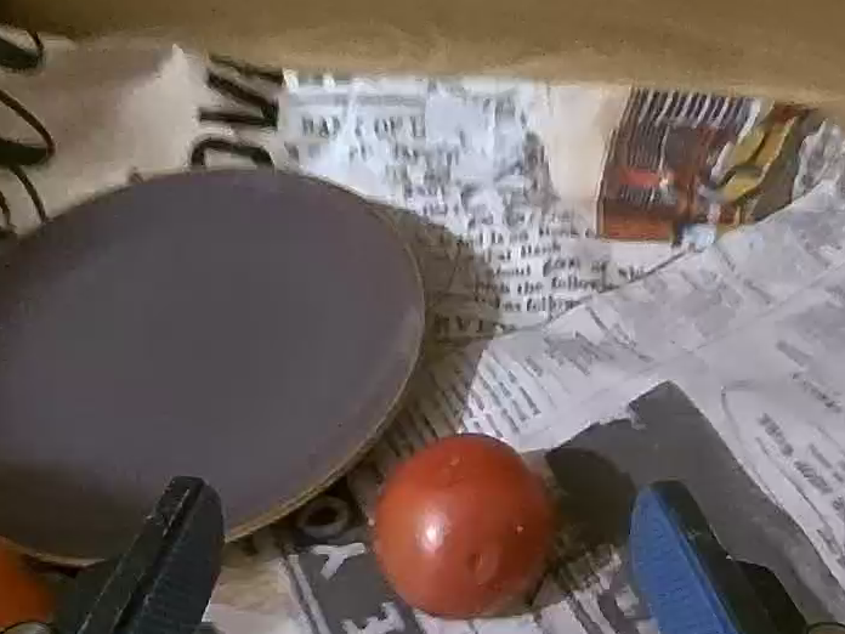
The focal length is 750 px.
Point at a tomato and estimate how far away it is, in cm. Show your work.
Pixel: (460, 521)
Opposite edges: (382, 568), (545, 487)
Span in pixels = √((545 − 382)² + (568 − 487)²) = 182 px
Actual span ≈ 4.8 cm
Depth = focal length × actual span ÷ span in pixels = 750 × 4.8 ÷ 182 = 19.8 cm
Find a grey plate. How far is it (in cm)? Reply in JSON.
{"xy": [232, 323], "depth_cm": 27.7}
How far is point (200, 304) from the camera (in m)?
0.285
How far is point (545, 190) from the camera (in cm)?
34.7
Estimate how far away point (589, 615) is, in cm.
19.5
